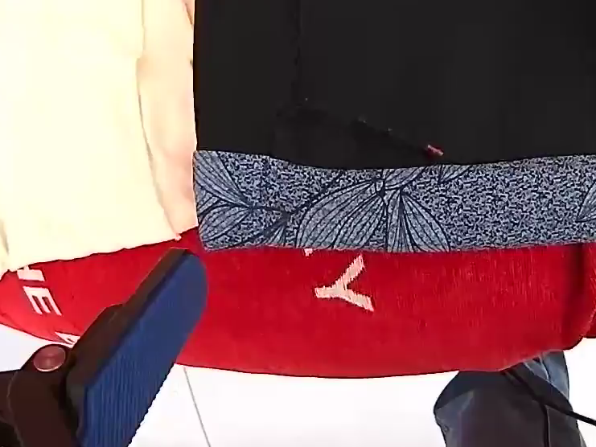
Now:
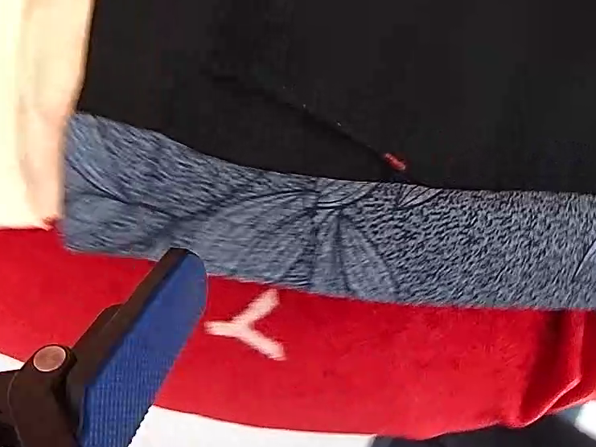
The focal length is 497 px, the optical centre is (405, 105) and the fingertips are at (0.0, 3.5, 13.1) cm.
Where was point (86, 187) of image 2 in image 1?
[216, 202]
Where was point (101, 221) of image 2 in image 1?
[232, 224]
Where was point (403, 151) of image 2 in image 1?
[438, 142]
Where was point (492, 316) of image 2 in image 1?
[525, 253]
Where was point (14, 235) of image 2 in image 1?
[152, 250]
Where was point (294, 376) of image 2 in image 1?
[380, 325]
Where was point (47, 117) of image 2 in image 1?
[172, 157]
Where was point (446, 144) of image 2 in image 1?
[468, 132]
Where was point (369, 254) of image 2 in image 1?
[425, 217]
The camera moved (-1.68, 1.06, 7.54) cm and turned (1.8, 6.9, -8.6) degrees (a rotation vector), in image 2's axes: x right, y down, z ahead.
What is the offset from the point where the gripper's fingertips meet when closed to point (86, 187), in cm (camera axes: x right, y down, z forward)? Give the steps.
Match in image 1: (216, 202)
Lens distortion: too large to triangulate
Depth by eye ≈ 15.8 cm
Right of the camera ≈ -12.1 cm
Down from the camera ≈ 3.1 cm
Offset = (right, down, depth) - fingertips = (-12.1, 3.1, 15.8) - (0.0, 3.5, 13.1) = (-12.1, -0.4, 2.7) cm
If I closed now, would that point be between the fingertips? no
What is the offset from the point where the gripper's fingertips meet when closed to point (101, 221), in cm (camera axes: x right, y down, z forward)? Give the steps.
Match in image 1: (232, 224)
Lens distortion: too large to triangulate
Depth by eye ≈ 16.0 cm
Right of the camera ≈ -11.6 cm
Down from the camera ≈ 4.4 cm
Offset = (right, down, depth) - fingertips = (-11.6, 4.4, 16.0) - (0.0, 3.5, 13.1) = (-11.6, 0.9, 2.9) cm
If I closed now, would that point be between the fingertips? no
